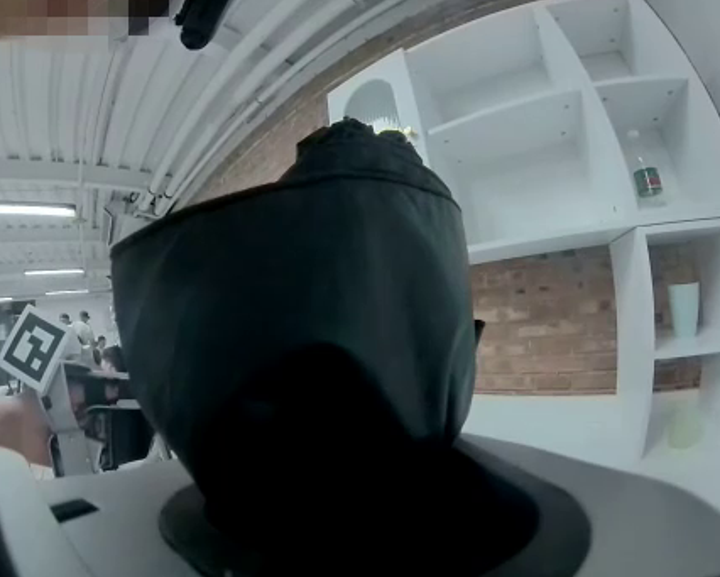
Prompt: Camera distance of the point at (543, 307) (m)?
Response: around 0.693m

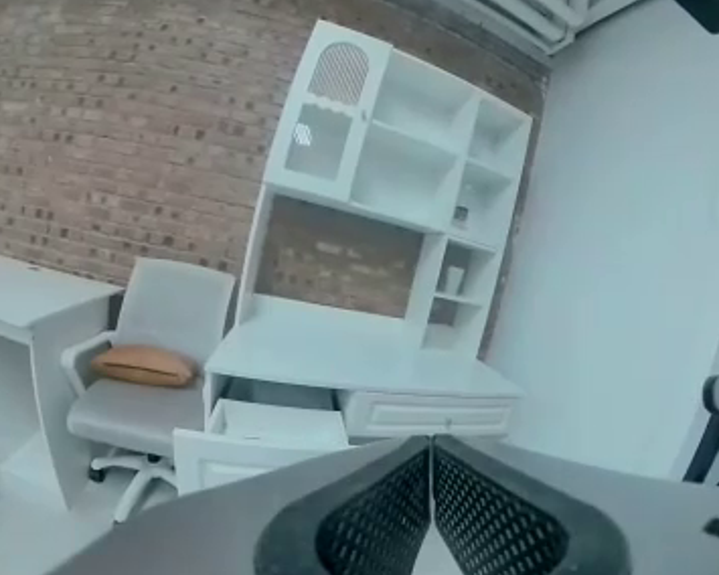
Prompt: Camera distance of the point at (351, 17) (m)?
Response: around 1.252m

